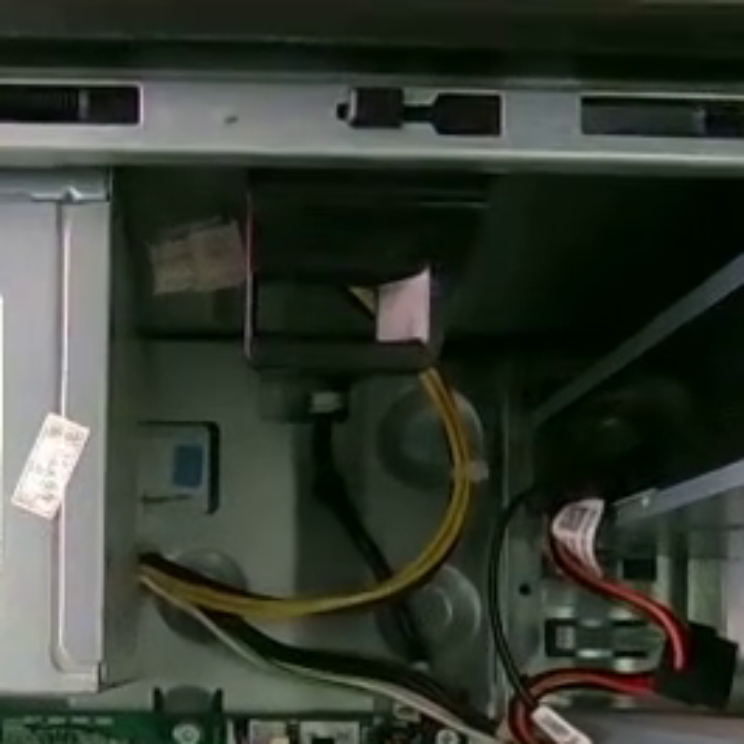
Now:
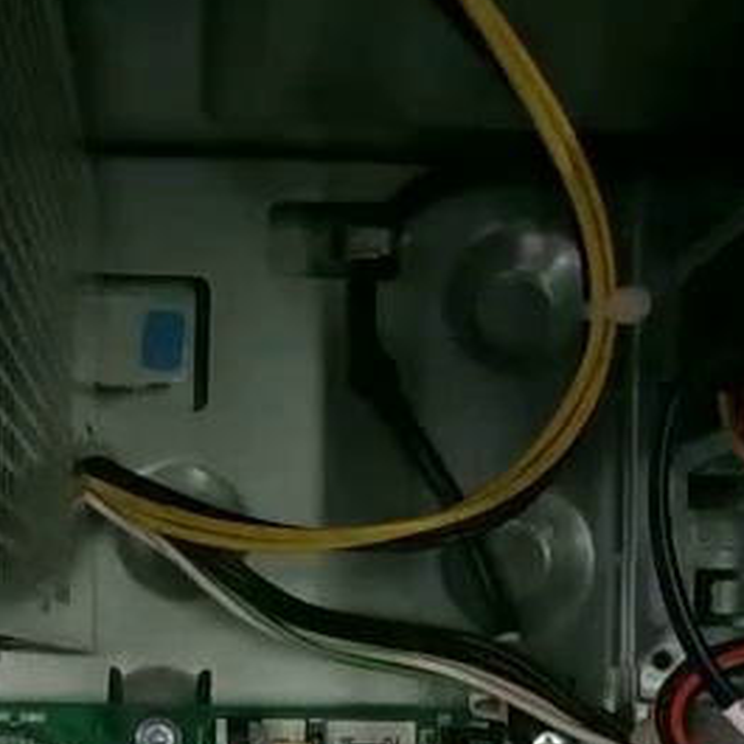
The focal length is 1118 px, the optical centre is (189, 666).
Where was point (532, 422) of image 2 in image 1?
[437, 519]
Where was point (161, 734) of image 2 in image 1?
[190, 732]
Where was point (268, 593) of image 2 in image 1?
[260, 639]
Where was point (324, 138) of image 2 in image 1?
[296, 332]
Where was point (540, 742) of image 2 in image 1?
[441, 735]
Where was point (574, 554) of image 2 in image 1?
[467, 607]
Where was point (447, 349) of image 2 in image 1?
[380, 470]
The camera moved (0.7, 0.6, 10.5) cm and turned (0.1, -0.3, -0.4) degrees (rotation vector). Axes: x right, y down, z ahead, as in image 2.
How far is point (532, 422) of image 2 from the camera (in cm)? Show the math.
In image 1: (437, 519)
Lens distortion: small
With the camera's turn undone = (437, 519) rotated by (-0.1, 0.3, 0.4) degrees = (444, 523)
Disparity in y = 523 - 422 = 101 px
Pixels from centre = 523 - 666 = -143 px
Depth = (focal length * move down - pixels from centre * move ahead) / disparity = (1118 * 0.6 - (-143) * 10.5) / 101 = (670.8 - (-1501.5)) / 101 = 2172.3 / 101 = 21.5 cm
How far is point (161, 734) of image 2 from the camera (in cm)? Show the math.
In image 1: (190, 732)
Lens distortion: small
With the camera's turn undone = (190, 732) rotated by (-0.1, 0.3, 0.4) degrees = (195, 734)
Disparity in x = 195 - 161 = 34 px
Pixels from centre = 195 - 189 = 6 px
Depth = (focal length * move right - pixels from centre * move ahead) / disparity = (1118 * 0.7 - 6 * 10.5) / 34 = (782.6 - 63) / 34 = 719.6 / 34 = 21.2 cm
